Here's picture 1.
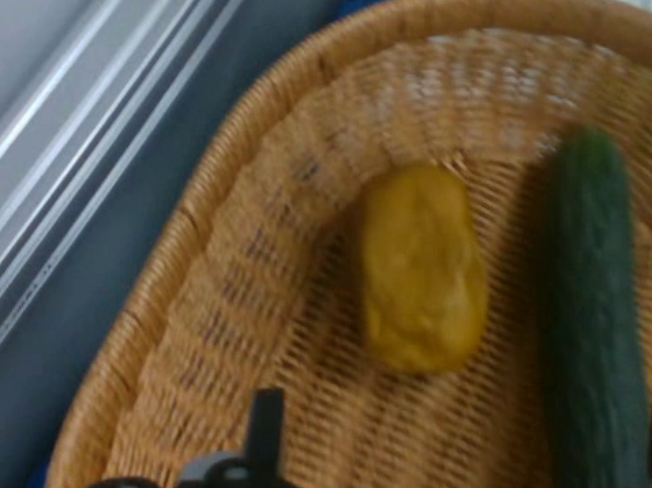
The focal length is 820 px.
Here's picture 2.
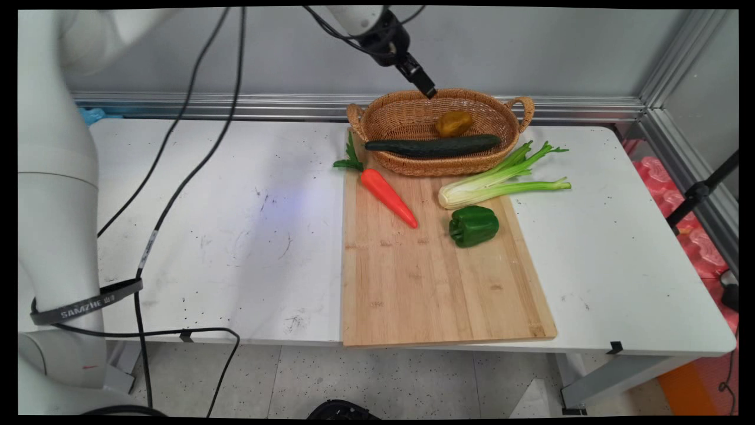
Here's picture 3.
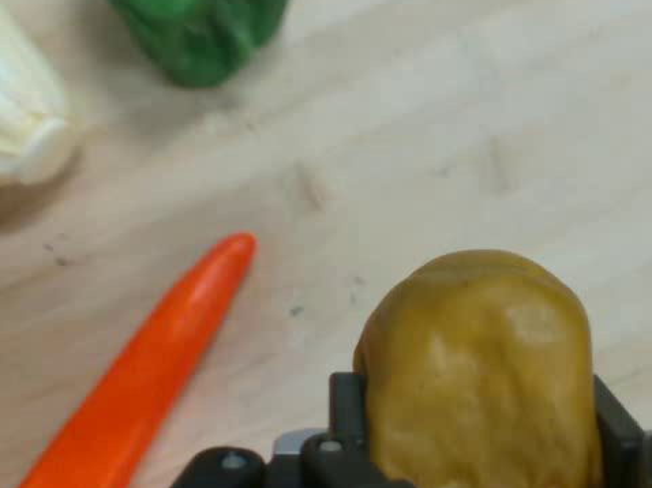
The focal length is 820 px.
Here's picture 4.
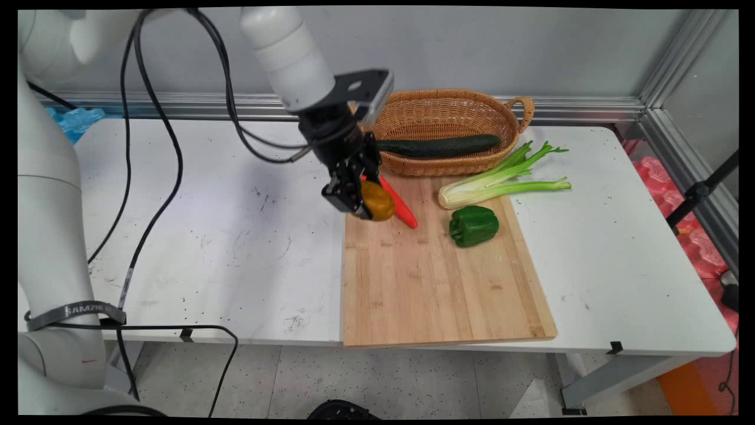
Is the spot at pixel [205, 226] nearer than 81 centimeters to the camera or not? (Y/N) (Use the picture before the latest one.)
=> Y
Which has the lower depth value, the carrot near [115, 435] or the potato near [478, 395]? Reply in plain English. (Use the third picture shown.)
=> The potato is closer.
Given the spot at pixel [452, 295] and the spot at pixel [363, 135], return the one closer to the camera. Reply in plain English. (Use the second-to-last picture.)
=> The spot at pixel [452, 295], by the look of it.
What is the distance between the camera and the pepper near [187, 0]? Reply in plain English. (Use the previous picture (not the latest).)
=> About 28.9 centimeters from the camera.
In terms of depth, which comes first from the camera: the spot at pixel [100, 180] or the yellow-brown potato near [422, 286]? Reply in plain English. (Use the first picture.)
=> Closer: the yellow-brown potato near [422, 286]
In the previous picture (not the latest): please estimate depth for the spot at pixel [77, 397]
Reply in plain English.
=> Roughly 32.7 centimeters from the viewpoint.
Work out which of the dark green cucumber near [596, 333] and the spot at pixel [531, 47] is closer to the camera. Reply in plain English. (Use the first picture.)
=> The dark green cucumber near [596, 333], it seems.
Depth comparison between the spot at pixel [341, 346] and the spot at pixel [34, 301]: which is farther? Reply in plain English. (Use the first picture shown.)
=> It's the spot at pixel [34, 301].
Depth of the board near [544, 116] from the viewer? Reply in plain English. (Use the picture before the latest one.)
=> 34.0 centimeters.
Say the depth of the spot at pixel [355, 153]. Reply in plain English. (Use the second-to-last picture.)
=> Depth: 34.1 centimeters.
